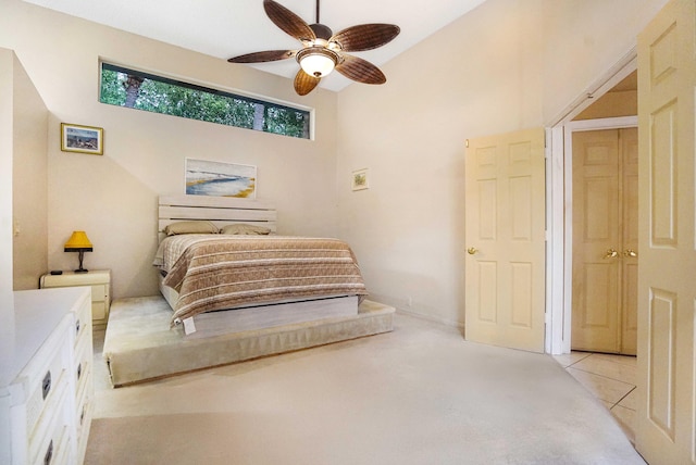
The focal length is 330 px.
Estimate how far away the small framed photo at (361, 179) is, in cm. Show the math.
Endpoints: (360, 169), (360, 190)
Physical size ≈ 34.0 cm
Size in pixels = 190 − 169 = 21 px
Distance = focal length × physical size ÷ size in pixels = 330 × 34.0 ÷ 21 = 534.3 cm
